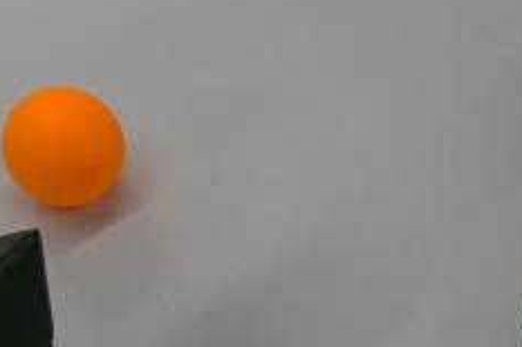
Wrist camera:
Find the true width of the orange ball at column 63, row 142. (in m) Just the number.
0.038

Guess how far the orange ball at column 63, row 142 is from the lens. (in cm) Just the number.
15.4

